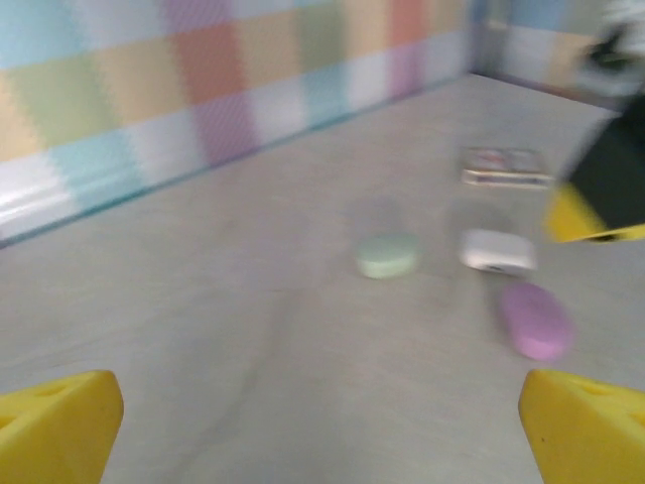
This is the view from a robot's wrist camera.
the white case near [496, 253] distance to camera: 34 cm
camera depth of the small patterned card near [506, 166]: 46 cm
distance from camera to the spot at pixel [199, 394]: 29 cm
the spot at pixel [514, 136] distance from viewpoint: 55 cm
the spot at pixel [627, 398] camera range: 7 cm
